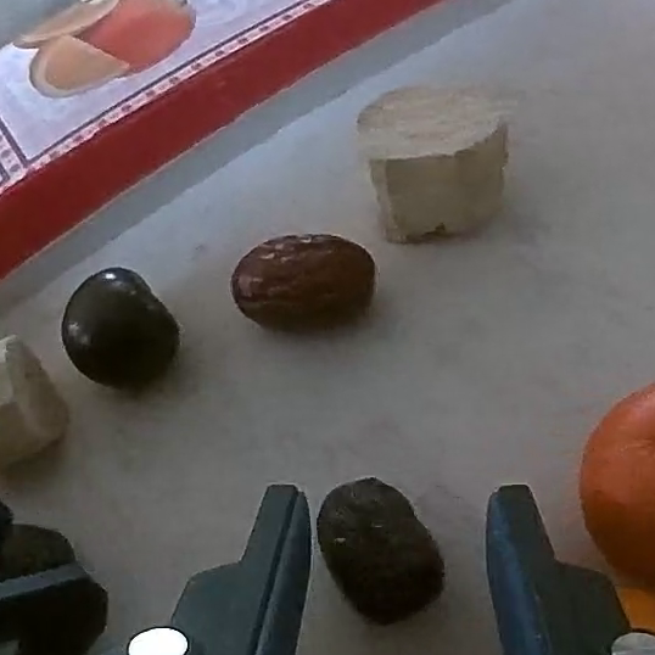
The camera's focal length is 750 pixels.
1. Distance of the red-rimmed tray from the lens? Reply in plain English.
The depth of the red-rimmed tray is 0.183 m.
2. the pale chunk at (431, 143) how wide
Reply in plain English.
For the pale chunk at (431, 143), the width is 0.032 m.
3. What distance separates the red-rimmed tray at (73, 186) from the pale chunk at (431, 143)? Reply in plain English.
The distance separating the red-rimmed tray at (73, 186) and the pale chunk at (431, 143) is roughly 0.095 m.
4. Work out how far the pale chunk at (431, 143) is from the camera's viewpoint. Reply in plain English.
From the lens, the pale chunk at (431, 143) is about 0.162 m away.
